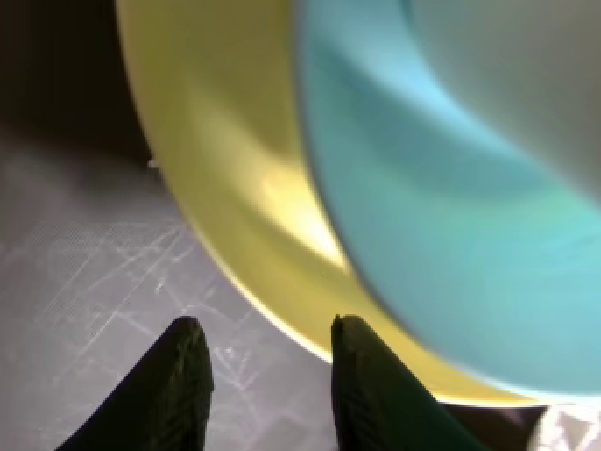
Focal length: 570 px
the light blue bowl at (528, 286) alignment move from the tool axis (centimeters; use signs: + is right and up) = (5.1, 0.2)
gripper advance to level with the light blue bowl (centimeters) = 1.3
